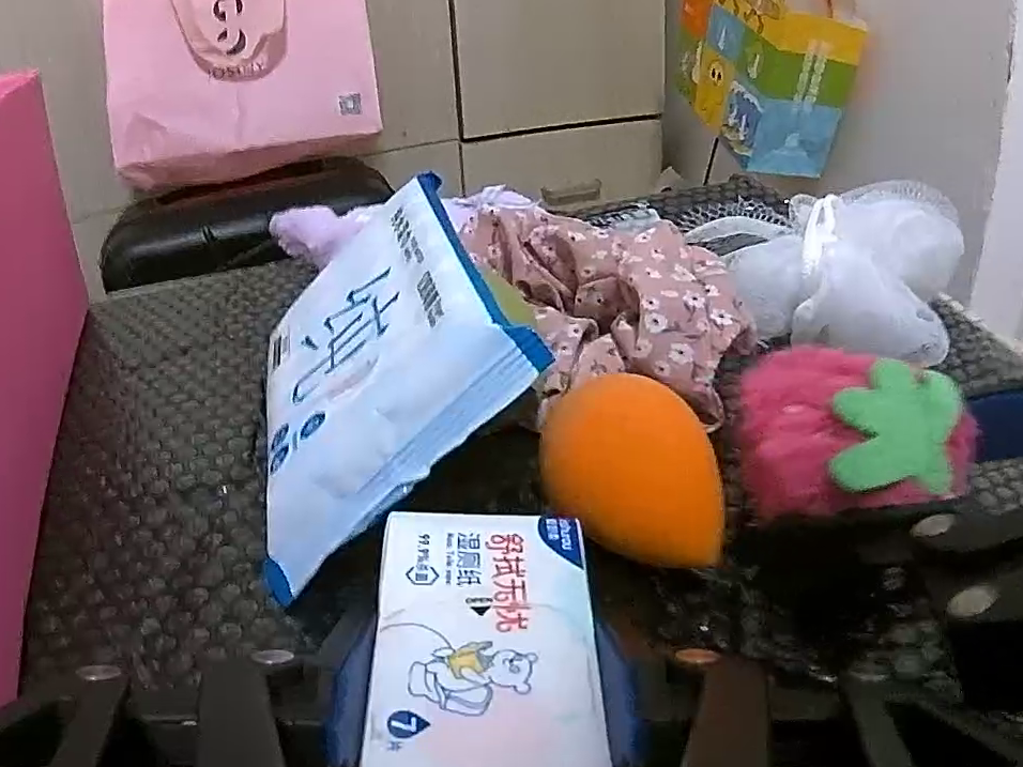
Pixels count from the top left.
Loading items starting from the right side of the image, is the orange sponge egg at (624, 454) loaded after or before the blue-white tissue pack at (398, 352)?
Before
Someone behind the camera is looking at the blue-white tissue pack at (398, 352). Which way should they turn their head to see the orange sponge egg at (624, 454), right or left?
Right
